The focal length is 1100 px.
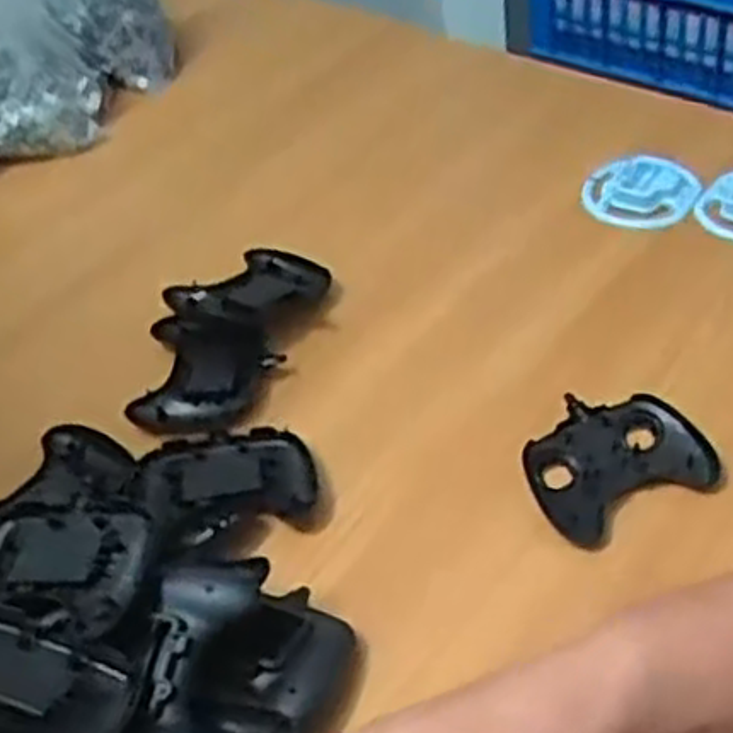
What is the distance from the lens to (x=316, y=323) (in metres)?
0.893

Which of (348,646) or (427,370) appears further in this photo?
(427,370)

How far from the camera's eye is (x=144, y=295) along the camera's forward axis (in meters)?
1.046

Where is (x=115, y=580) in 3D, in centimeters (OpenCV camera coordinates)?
(-13.8, 12.1, 63.4)

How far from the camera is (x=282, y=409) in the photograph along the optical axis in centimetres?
84.0

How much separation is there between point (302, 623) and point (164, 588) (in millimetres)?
83

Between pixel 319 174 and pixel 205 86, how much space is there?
0.163 meters

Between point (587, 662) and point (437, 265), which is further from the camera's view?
point (437, 265)

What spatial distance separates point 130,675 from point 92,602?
0.163ft

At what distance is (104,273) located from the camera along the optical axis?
1070 mm

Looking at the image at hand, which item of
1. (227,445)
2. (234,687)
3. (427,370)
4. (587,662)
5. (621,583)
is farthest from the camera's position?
(427,370)

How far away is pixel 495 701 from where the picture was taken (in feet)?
0.918

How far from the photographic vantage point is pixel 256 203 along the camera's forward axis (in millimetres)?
1038

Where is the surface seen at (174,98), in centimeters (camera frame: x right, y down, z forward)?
(-17.9, -25.6, 114.0)

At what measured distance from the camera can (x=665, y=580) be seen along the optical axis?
69.4 centimetres

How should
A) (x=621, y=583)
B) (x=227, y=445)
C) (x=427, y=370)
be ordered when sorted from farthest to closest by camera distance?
1. (x=427, y=370)
2. (x=227, y=445)
3. (x=621, y=583)

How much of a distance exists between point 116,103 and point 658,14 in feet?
2.142

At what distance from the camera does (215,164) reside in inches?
43.48

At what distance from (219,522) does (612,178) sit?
1.551 ft

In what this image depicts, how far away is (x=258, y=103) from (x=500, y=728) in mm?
932

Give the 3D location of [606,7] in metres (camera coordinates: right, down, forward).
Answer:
(0.299, -0.442, 1.385)

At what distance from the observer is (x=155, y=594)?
627mm

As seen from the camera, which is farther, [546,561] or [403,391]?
[403,391]
